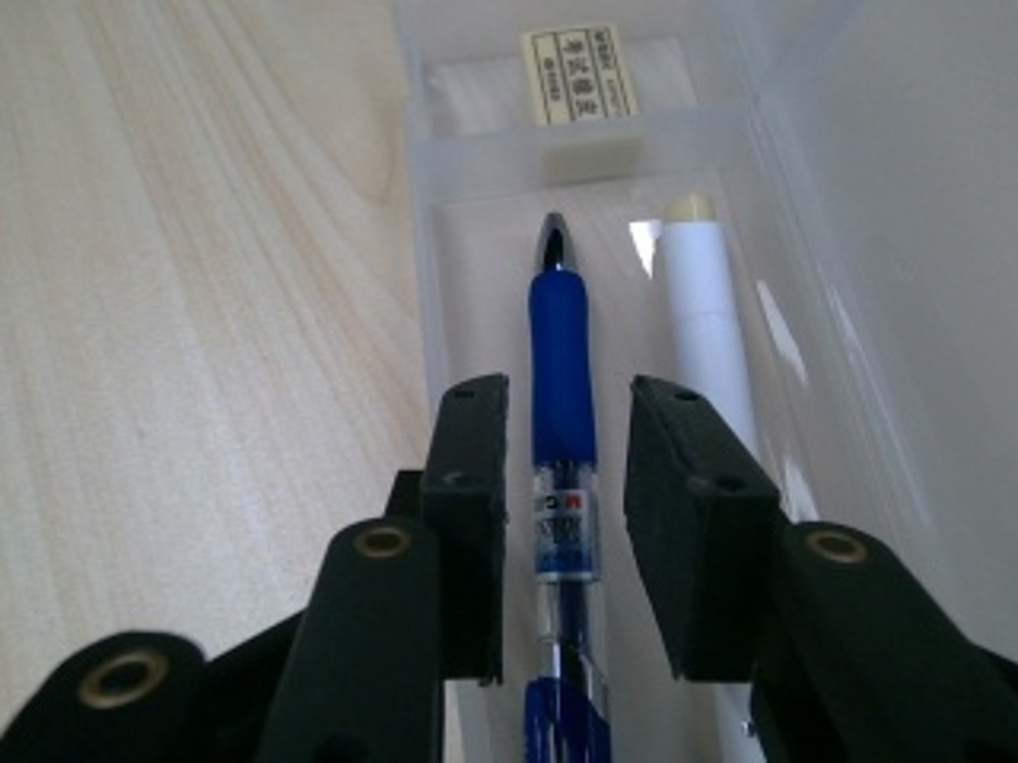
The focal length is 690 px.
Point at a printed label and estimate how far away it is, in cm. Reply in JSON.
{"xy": [580, 71], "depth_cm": 15.1}
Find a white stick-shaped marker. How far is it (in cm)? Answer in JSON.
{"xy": [714, 309], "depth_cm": 13.0}
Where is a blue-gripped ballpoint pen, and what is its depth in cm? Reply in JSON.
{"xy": [558, 357], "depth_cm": 12.9}
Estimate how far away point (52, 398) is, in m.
0.14
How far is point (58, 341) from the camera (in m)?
0.15
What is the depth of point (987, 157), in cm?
15.5
